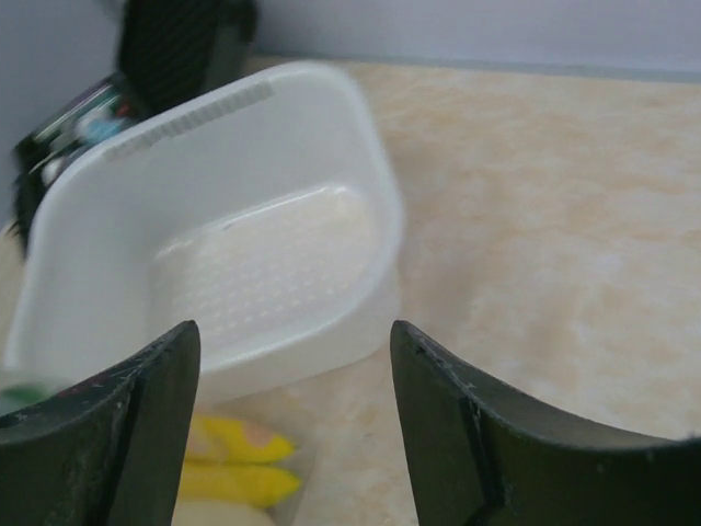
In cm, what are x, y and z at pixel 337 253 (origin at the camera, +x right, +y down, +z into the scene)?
(-1.5, -1.0, 50.5)

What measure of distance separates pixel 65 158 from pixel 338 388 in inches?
20.88

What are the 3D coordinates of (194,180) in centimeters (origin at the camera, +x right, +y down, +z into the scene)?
(-17.6, -9.3, 51.9)

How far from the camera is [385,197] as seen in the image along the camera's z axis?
0.345 m

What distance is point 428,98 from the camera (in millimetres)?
591

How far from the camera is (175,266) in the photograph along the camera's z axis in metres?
0.557

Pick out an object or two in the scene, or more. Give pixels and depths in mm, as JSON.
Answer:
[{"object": "yellow pepper", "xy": [238, 459], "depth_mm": 355}]

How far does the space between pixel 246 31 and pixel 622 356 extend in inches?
18.72

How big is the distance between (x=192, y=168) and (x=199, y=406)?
0.827 ft

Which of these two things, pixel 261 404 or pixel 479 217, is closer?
pixel 261 404

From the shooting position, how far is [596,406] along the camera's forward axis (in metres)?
0.372

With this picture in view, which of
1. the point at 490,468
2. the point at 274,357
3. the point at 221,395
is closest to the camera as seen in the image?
the point at 490,468

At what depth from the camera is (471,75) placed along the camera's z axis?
0.591 metres

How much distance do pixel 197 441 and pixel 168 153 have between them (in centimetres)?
29.9

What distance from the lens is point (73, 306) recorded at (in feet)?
1.440

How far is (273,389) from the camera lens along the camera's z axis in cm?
44.5

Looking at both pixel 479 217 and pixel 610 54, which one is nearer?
pixel 479 217

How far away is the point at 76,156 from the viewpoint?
2.099 feet
